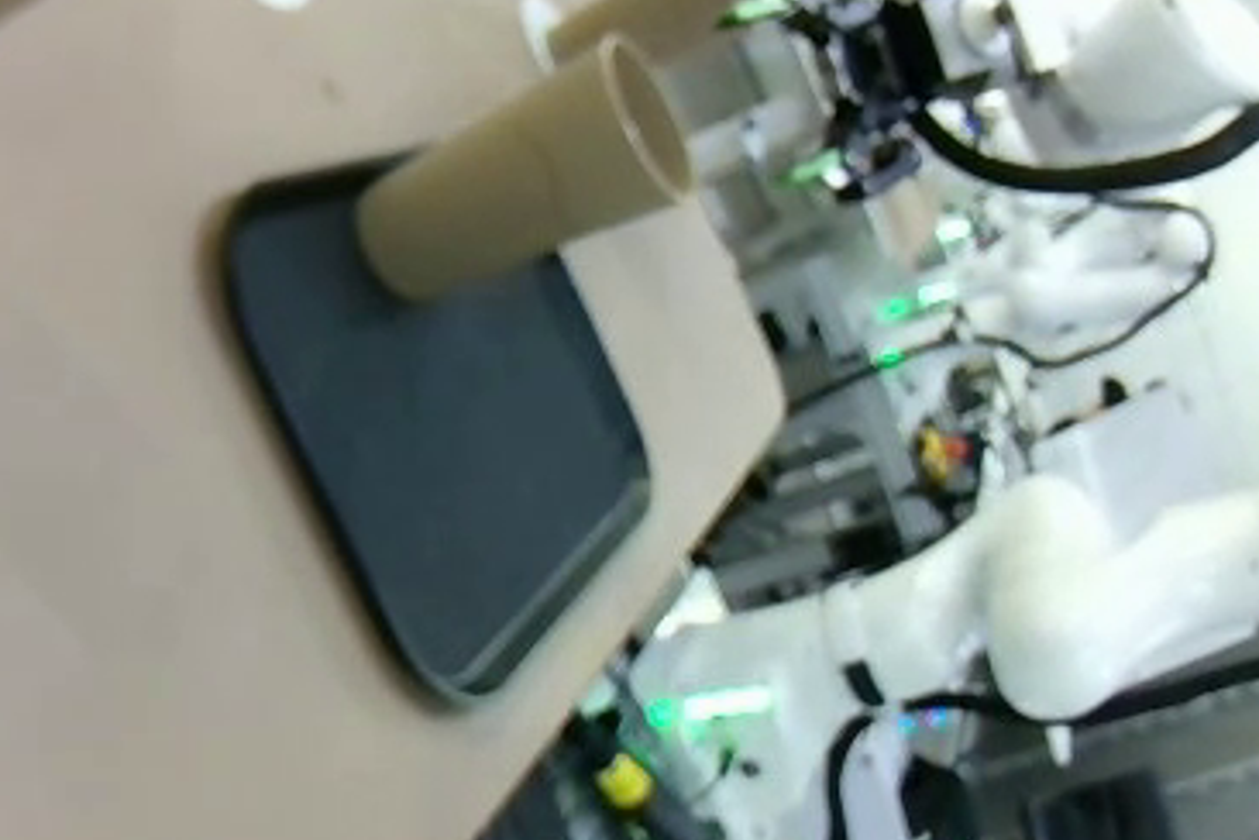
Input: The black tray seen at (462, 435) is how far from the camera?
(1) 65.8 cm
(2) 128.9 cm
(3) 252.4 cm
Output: (1) 65.8 cm
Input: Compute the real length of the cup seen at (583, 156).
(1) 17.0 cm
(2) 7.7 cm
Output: (1) 17.0 cm
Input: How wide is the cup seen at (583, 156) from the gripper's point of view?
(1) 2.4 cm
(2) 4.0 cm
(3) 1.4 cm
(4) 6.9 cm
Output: (4) 6.9 cm
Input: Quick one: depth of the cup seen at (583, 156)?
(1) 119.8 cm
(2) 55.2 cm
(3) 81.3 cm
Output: (2) 55.2 cm
